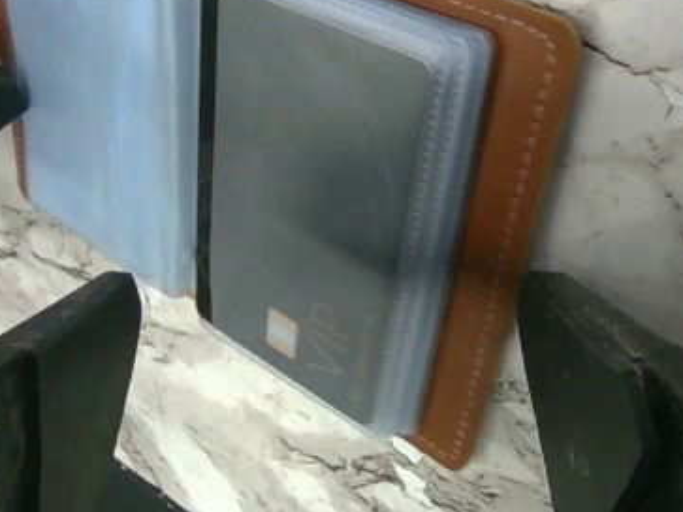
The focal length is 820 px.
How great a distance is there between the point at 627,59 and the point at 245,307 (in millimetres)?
103

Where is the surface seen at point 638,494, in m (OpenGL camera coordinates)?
(0.033, -0.026, -0.092)

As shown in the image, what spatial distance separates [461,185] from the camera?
14.4 cm

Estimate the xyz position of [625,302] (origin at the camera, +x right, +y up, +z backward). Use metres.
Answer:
(0.050, -0.008, -0.142)

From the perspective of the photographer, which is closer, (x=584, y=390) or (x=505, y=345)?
(x=584, y=390)

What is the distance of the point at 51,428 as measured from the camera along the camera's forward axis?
0.109 metres

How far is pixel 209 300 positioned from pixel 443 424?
2.43 inches

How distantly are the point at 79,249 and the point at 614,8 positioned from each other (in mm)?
187

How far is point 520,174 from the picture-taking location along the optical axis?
0.455 feet

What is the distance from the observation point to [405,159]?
0.144 m

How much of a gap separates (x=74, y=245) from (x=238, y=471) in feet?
0.281

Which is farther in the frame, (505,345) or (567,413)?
(505,345)

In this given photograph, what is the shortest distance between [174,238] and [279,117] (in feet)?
0.168

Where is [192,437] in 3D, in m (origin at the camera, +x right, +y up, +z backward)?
(-0.046, -0.056, -0.261)

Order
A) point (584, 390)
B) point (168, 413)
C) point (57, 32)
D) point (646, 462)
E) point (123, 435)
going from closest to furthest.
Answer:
point (646, 462), point (584, 390), point (57, 32), point (168, 413), point (123, 435)

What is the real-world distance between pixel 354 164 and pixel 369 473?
0.093m

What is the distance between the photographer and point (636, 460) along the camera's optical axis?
9.1cm

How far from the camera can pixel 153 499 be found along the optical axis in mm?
301

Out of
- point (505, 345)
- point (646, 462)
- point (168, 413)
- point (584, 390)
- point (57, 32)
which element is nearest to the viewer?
point (646, 462)

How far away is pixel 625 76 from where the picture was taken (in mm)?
124

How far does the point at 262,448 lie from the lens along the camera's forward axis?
0.780 feet

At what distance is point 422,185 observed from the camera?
0.144 metres

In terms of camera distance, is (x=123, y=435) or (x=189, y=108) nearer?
(x=189, y=108)
